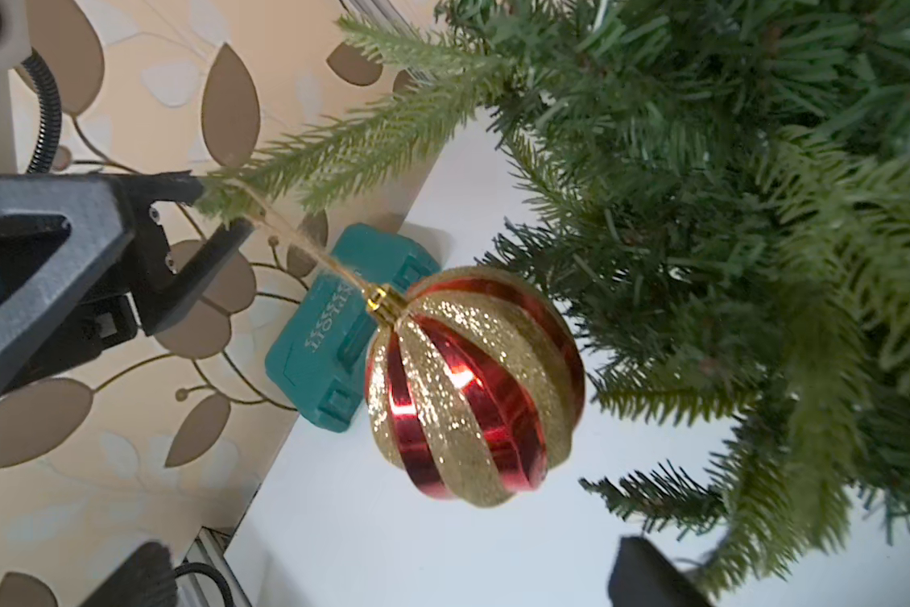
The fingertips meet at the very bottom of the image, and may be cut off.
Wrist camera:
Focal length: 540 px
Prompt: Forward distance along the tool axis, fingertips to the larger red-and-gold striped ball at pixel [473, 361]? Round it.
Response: 8 centimeters

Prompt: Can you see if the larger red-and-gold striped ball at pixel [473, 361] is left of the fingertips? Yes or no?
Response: no

